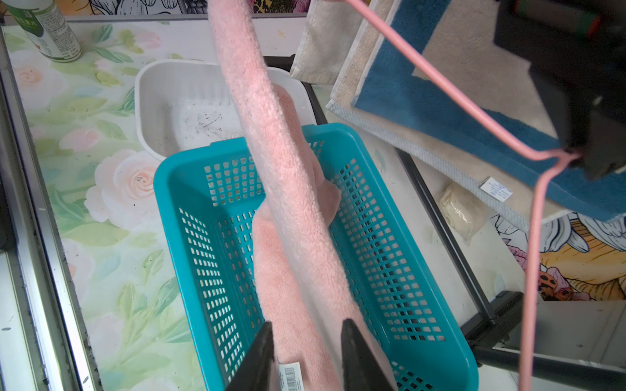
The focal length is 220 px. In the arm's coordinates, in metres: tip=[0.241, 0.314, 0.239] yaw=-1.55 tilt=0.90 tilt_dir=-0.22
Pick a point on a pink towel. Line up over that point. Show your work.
Pink towel: at (283, 168)
Where the gripper would land: (261, 313)
Error right in the image: about -0.014 m (measured in the arm's xy plane; from this camera angle, the point appears right of the landing spot)
Error up in the image: about 0.072 m
Image right, in the arm's axes = (cos(yaw), sin(yaw)) = (cos(-1.55), sin(-1.55)) = (0.021, -1.000)
Image up, in the arm's axes = (-sin(yaw), cos(yaw)) = (1.000, 0.021)
Move = error right * image right + error up * image up = -0.014 * (0.021, -1.000) + 0.072 * (1.000, 0.021) = (0.072, 0.016) m
Target = tip + move = (0.241, 0.314) + (0.072, 0.016) = (0.313, 0.330) m
Length of the move = sqrt(0.072^2 + 0.016^2) = 0.074 m
Already lined up (within 0.02 m)? 0.074 >= 0.02, so no
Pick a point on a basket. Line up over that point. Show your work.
Basket: at (207, 183)
Where the gripper would land: (261, 313)
Error right in the image: about -0.082 m
Error up in the image: about 0.135 m
Image right, in the arm's axes = (cos(yaw), sin(yaw)) = (cos(-1.55), sin(-1.55)) = (0.021, -1.000)
Image up, in the arm's axes = (-sin(yaw), cos(yaw)) = (1.000, 0.021)
Move = error right * image right + error up * image up = -0.082 * (0.021, -1.000) + 0.135 * (1.000, 0.021) = (0.133, 0.085) m
Target = tip + move = (0.241, 0.314) + (0.133, 0.085) = (0.374, 0.399) m
Length of the move = sqrt(0.133^2 + 0.085^2) = 0.158 m
Already lined up (within 0.02 m)? 0.158 >= 0.02, so no
